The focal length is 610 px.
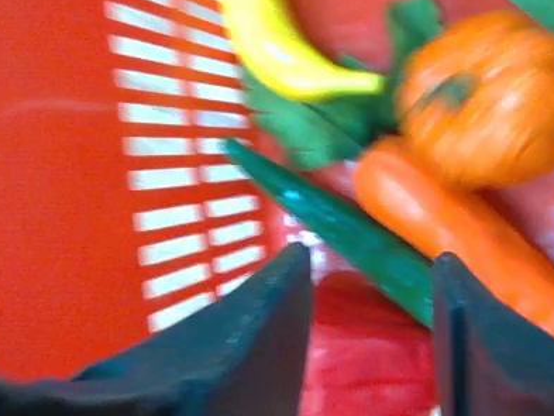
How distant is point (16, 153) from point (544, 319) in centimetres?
23.4

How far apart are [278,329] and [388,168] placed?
0.670ft

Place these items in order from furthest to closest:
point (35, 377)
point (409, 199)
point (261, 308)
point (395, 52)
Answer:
point (395, 52), point (409, 199), point (35, 377), point (261, 308)

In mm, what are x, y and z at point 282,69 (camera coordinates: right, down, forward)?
(4, -73, 322)

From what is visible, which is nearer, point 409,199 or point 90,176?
point 90,176

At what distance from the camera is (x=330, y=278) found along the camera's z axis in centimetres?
34.7

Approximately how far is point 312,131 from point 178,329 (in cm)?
24.5

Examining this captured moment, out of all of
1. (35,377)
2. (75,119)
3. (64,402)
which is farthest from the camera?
(75,119)

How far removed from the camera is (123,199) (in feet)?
0.886

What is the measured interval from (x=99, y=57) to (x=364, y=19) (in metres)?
0.144

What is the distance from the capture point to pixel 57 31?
247 millimetres

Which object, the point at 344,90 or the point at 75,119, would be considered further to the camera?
the point at 344,90

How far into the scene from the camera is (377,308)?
1.028 ft

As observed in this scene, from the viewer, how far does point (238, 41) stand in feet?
1.084

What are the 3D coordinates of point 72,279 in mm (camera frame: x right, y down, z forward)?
(-74, 26, 246)

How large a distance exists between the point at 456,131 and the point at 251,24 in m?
0.126

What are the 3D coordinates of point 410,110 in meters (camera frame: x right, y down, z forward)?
(0.065, -0.047, 0.285)

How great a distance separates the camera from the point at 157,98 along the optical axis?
0.954 feet

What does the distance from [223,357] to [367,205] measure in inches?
9.17

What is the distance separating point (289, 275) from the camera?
4.81 inches

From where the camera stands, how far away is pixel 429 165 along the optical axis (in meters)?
0.288

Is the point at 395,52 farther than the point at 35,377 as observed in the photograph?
Yes

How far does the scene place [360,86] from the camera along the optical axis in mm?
312
